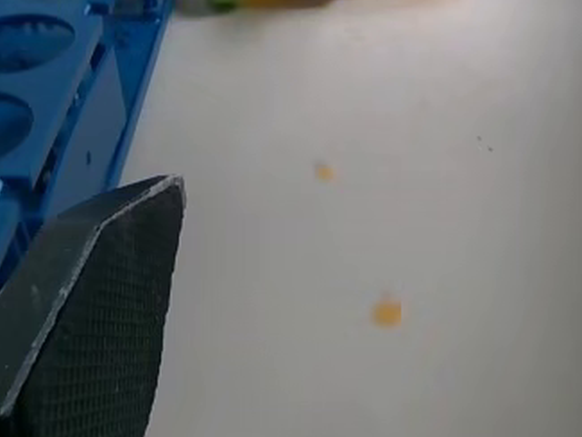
- Point <208, 153> is how far from the camera?
[1] 211 millimeters
[2] 406 millimeters
- [1]
- I'd like the distance from the camera to point <376, 194>.
[1] 770 millimeters
[2] 197 millimeters
[3] 389 millimeters
[4] 1523 millimeters
- [2]
- Can you tell if point <83, 137> is more than 91 millimeters away from the camera?
[1] No
[2] Yes
- [2]
- How far from the camera would you say point <572, 0> is?
[1] 471 millimeters
[2] 169 millimeters
[3] 282 millimeters
- [3]
- Estimate the distance between the camera and point <568, 409>.
[1] 72 millimeters
[2] 147 millimeters
- [2]
- What distance separates point <543, 317> from the camera?
[1] 107 millimeters
[2] 254 millimeters
[3] 164 millimeters
- [3]
- the depth at point <405, 355>?
[1] 159 millimeters
[2] 223 millimeters
- [1]
